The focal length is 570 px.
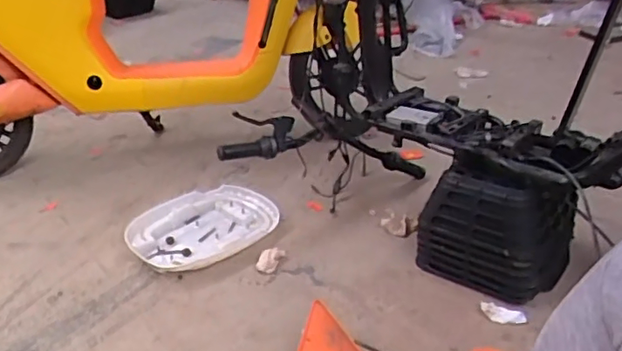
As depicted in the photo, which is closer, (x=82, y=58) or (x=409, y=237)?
(x=409, y=237)

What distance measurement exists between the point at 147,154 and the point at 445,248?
1.04 m

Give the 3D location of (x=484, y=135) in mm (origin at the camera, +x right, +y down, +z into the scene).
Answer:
(370, -84, 1229)

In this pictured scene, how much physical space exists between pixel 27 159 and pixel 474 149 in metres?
1.31

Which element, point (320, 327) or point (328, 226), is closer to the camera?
point (320, 327)

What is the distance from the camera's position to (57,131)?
1931 mm

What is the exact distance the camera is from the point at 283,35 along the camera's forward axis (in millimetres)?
1758

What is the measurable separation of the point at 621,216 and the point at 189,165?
1203 millimetres

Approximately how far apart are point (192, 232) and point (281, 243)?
0.744 ft

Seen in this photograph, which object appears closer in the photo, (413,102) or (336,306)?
(336,306)

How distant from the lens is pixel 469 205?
1.17 metres

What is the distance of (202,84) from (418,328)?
96.5 centimetres

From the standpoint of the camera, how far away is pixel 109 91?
162.2 centimetres

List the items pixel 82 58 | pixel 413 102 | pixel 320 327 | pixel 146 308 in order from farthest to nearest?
pixel 82 58 → pixel 413 102 → pixel 146 308 → pixel 320 327

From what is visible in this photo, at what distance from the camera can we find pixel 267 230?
140.6cm

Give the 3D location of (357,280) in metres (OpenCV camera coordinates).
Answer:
(0.101, 0.230, 1.257)

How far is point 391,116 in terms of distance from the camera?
127.1 cm

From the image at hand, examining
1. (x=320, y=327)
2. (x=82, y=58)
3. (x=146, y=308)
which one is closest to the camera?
(x=320, y=327)

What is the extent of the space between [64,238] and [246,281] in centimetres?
50.1

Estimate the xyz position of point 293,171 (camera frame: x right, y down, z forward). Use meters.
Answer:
(-0.050, -0.011, 1.641)

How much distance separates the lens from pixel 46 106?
159.8 centimetres

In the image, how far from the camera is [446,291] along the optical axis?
48.19 inches

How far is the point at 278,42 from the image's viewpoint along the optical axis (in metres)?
1.69
